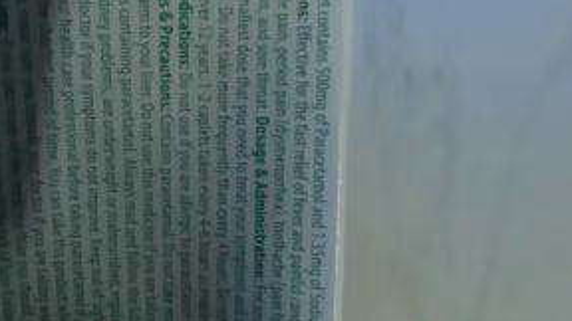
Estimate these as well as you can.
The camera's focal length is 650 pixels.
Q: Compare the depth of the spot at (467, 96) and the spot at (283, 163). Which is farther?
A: the spot at (467, 96)
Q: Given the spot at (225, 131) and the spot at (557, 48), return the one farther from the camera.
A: the spot at (557, 48)
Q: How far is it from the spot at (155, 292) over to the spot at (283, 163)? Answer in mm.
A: approximately 21 millimeters
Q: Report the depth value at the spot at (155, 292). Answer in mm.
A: approximately 73 millimeters
